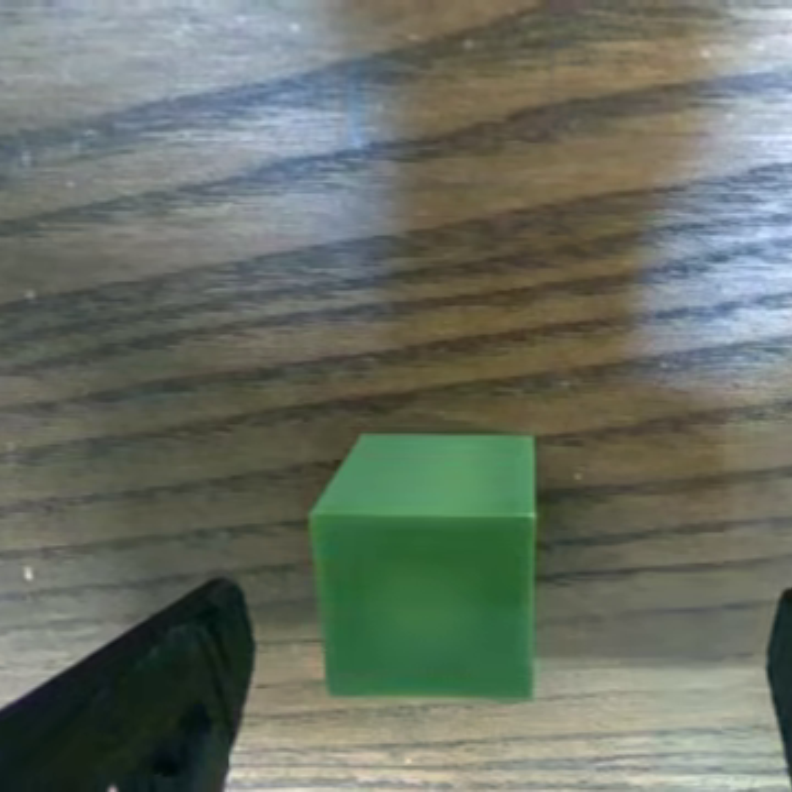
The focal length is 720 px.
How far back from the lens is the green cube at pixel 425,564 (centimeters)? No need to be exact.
It's roughly 8 centimeters from the lens.
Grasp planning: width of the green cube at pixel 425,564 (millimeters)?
Looks like 26 millimeters.
